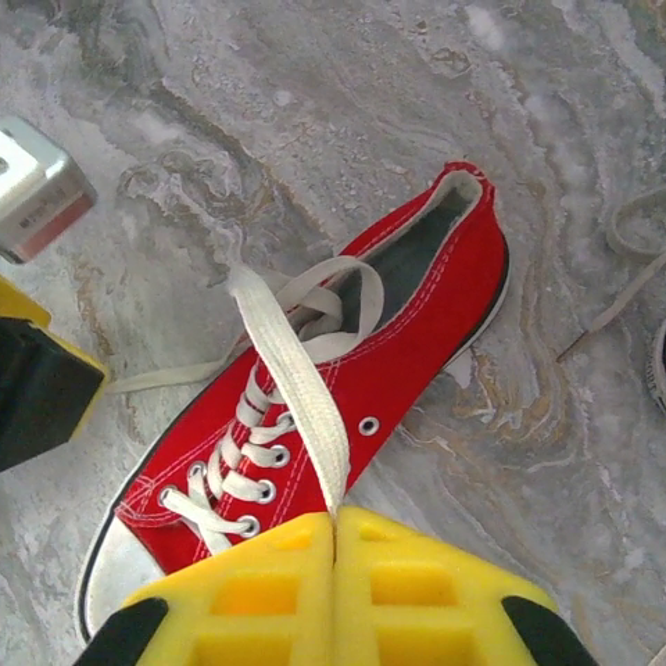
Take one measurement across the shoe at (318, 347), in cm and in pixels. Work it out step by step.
True size ≈ 23.5 cm
Edge pixels: (82, 635), (469, 164)
Size in pixels = √((469 − 82)² + (635 − 164)²) = 610 px
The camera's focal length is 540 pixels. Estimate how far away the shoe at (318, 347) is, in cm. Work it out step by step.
Depth = focal length × true size ÷ size in pixels = 540 × 23.5 ÷ 610 = 20.8 cm
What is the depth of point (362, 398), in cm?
20.8
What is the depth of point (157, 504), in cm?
22.8
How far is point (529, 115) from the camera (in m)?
0.27
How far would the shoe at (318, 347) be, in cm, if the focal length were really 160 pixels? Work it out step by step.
Depth = focal length × true size ÷ size in pixels = 160 × 23.5 ÷ 610 = 6.2 cm
